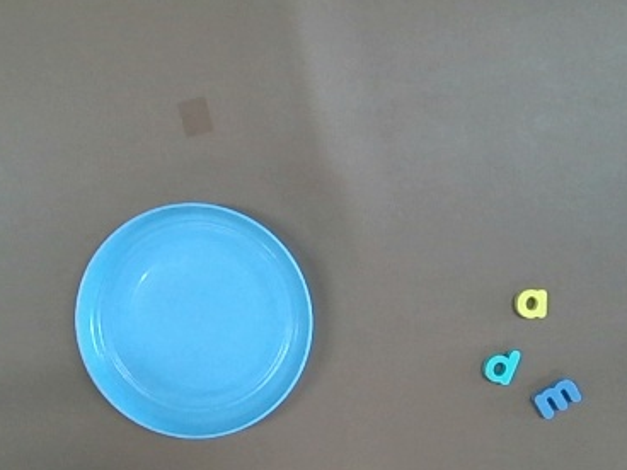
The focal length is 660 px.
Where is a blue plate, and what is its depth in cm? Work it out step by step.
Pixel: (193, 310)
Edges: (110, 237), (277, 404)
Size in pixels = √((277 - 110)² + (404 - 237)²) = 236 px
Actual size ≈ 19.8 cm
Depth = focal length · actual size / size in pixels = 660 · 19.8 / 236 = 55.4 cm
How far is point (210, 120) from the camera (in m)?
0.556
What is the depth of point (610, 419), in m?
0.574
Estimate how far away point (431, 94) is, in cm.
54.9
